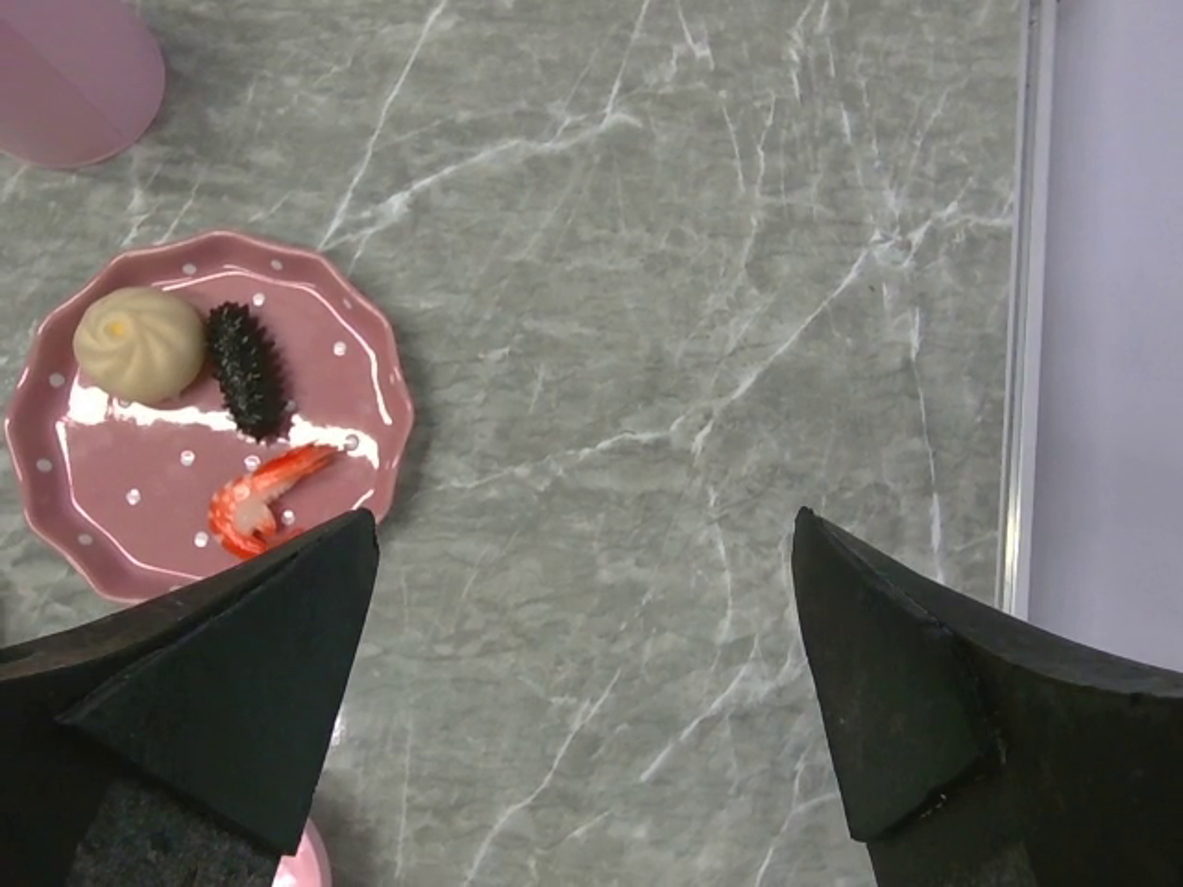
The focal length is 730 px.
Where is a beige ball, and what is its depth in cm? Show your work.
Position in the image: (141, 337)
Opposite edges: (126, 397), (154, 288)
Size in pixels = sqrt((154 - 126)^2 + (397 - 288)^2) = 113 px
True size: about 5.6 cm
Depth = focal length * true size / size in pixels = 730 * 5.6 / 113 = 36.2 cm
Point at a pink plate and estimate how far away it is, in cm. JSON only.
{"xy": [117, 479], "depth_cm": 36.8}
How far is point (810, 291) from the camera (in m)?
0.426
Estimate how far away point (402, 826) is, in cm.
36.7
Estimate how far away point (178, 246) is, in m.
0.375
